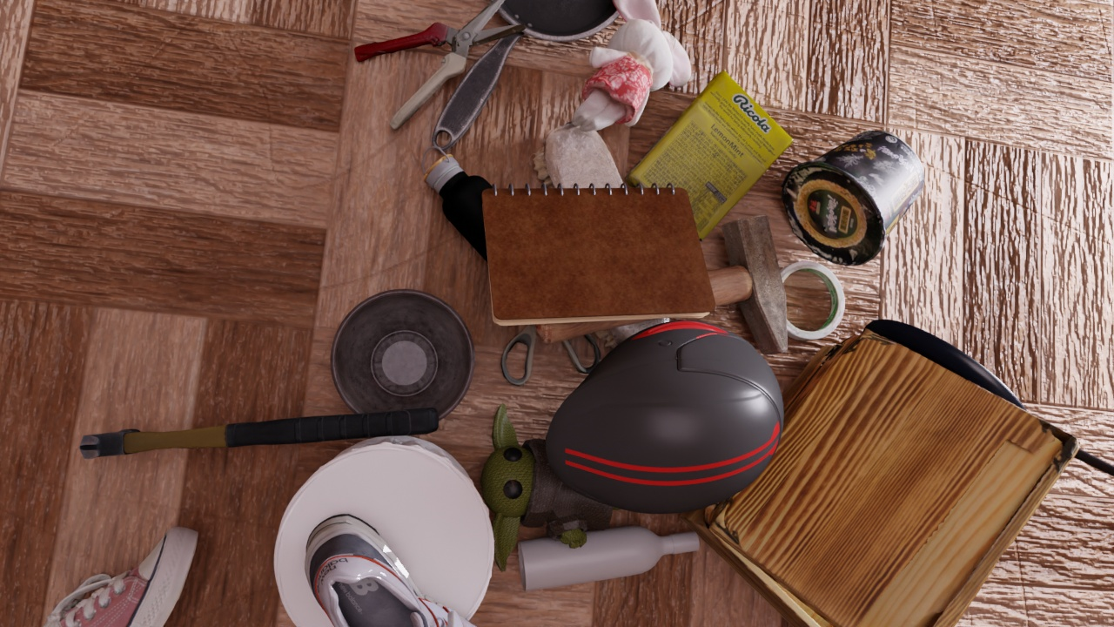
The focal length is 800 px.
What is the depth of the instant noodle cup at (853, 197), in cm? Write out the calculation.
Opposite edges: (794, 232), (924, 167)
Physical size across the view ≈ 16.9 cm
Size in pixels = sqrt((924 - 794)^2 + (232 - 167)^2) = 145 px
Distance = focal length * physical size / size in pixels = 800 * 16.9 / 145 = 93.2 cm
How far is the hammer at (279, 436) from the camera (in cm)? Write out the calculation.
Opposite edges: (78, 445), (438, 420)
Physical size across the view ≈ 34.4 cm
Size in pixels = sqrt((438 - 78)^2 + (445 - 420)^2) = 361 px
Distance = focal length * physical size / size in pixels = 800 * 34.4 / 361 = 76.2 cm
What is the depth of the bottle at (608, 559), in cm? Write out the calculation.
Opposite edges: (519, 567), (699, 542)
Physical size across the view ≈ 19.7 cm
Size in pixels = sqrt((699 - 519)^2 + (567 - 542)^2) = 182 px
Distance = focal length * physical size / size in pixels = 800 * 19.7 / 182 = 86.6 cm
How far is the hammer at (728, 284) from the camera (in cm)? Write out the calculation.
Opposite edges: (537, 327), (786, 325)
Physical size across the view ≈ 26.9 cm
Size in pixels = sqrt((786 - 537)^2 + (327 - 325)^2) = 249 px
Distance = focal length * physical size / size in pixels = 800 * 26.9 / 249 = 86.4 cm
